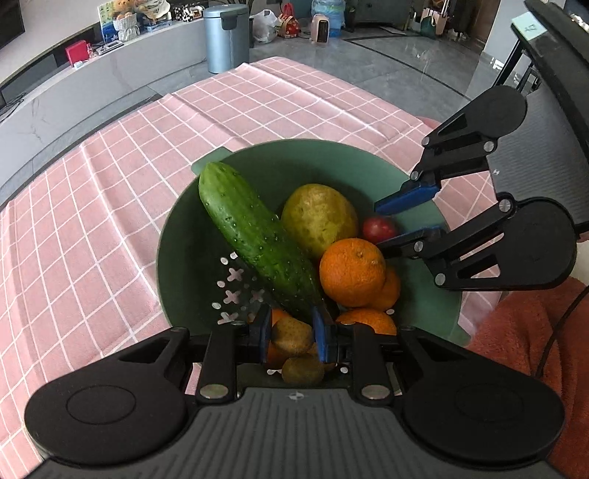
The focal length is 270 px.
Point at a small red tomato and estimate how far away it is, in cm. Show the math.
Position in the image: (379, 228)
Edge pixels: (362, 235), (395, 222)
Size in the image = √((395 - 362)² + (235 - 222)²) = 35 px
True size ≈ 2.7 cm
Depth = focal length · true size / size in the image = 270 · 2.7 / 35 = 20.8 cm
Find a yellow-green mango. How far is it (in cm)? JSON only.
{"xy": [318, 217], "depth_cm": 19.4}
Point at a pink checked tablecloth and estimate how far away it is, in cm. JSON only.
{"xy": [110, 221], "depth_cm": 25.0}
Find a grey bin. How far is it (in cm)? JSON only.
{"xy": [226, 37], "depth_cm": 105.1}
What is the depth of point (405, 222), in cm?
20.7
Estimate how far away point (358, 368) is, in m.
0.074
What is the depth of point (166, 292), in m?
0.140
